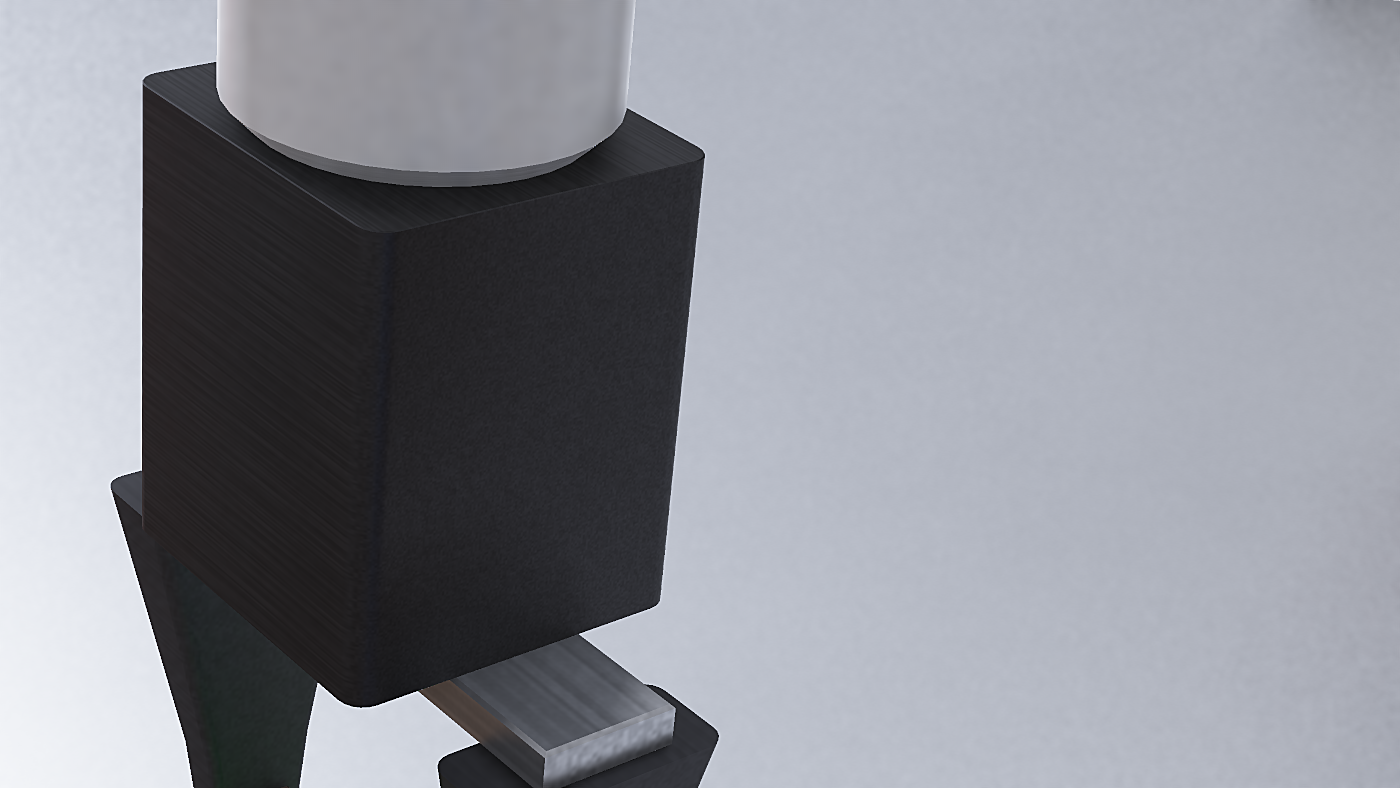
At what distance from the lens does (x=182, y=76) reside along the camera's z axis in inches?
12.59

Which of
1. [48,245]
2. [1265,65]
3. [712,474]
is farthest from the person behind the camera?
[1265,65]

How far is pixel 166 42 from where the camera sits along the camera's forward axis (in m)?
1.004

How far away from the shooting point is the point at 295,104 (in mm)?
294

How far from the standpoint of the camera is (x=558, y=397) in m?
0.313

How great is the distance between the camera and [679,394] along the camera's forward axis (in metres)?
0.326

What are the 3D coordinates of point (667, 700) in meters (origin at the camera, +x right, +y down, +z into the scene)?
(-0.004, 0.037, 0.332)

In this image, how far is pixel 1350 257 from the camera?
2.806 ft

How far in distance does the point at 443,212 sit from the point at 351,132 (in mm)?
13

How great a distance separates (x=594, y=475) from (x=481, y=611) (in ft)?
0.067

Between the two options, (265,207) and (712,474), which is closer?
(265,207)

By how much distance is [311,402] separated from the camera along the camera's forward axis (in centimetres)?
30.4

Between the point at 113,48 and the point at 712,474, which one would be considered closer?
the point at 712,474

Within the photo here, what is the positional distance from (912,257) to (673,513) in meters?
0.154

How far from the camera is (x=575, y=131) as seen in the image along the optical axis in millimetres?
301

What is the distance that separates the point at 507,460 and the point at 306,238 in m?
0.035

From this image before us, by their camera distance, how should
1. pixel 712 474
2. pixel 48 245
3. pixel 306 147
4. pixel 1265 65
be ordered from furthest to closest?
1. pixel 1265 65
2. pixel 48 245
3. pixel 712 474
4. pixel 306 147

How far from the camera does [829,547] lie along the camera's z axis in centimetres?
73.2

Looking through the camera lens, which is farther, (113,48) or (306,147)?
(113,48)

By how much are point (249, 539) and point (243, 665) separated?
0.057 metres

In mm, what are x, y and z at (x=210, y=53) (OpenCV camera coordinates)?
(-176, -122, 996)

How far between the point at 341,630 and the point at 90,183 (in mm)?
632

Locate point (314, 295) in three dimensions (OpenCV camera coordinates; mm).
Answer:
(-41, -11, 298)
